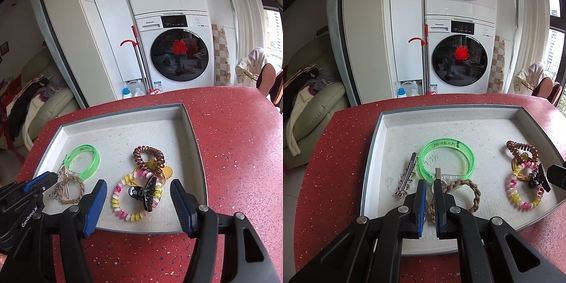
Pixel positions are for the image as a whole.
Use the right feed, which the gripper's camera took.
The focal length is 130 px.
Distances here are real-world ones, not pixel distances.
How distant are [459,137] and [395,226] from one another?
0.593 ft

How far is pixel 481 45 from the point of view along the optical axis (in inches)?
33.64

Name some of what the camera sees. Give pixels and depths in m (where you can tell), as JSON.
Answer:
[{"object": "white tray", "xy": [372, 152], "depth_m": 0.168}, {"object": "braided bracelet", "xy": [474, 191]}, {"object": "washing machine", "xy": [459, 61], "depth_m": 0.971}, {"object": "small silver clip", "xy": [438, 172], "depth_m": 0.141}, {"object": "green bangle", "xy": [446, 143]}, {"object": "silver star hair clip", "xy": [407, 176], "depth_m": 0.164}]

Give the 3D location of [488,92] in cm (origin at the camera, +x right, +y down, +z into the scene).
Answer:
(66.9, -53.6, 124.3)

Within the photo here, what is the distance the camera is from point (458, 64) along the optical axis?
99.4 centimetres

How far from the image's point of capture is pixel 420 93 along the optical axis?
3.868ft

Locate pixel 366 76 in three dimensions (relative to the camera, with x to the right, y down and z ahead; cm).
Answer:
(-39.5, -44.2, 77.9)

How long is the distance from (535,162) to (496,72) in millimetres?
1289

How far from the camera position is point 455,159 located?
18.5 centimetres

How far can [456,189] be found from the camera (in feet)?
0.503

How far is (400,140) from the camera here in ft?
0.727

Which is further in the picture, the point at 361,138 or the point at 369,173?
the point at 361,138

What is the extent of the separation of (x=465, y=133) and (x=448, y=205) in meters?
0.159

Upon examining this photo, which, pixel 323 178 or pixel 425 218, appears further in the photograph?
pixel 323 178

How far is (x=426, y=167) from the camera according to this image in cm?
17.9

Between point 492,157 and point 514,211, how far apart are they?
0.290ft

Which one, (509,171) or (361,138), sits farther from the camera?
(361,138)

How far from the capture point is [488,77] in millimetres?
1081
